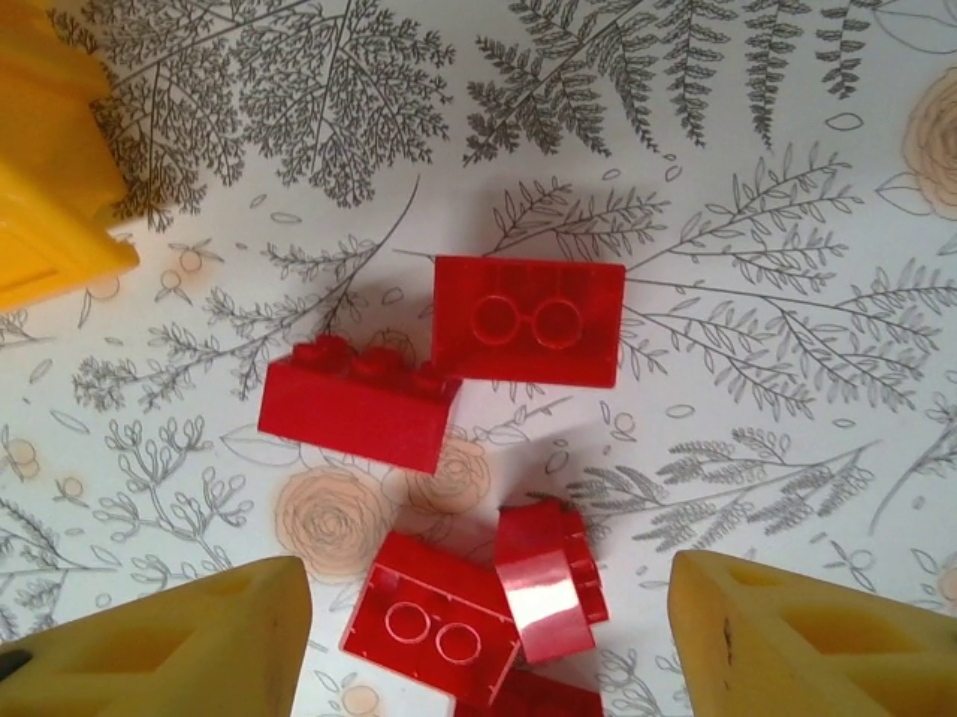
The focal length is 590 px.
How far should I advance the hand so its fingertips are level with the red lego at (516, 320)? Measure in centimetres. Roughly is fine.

About 7 cm

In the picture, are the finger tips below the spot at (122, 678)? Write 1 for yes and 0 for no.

0

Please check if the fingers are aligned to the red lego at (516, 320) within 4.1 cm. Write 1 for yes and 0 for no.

1

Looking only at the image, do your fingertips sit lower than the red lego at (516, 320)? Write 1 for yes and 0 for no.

1

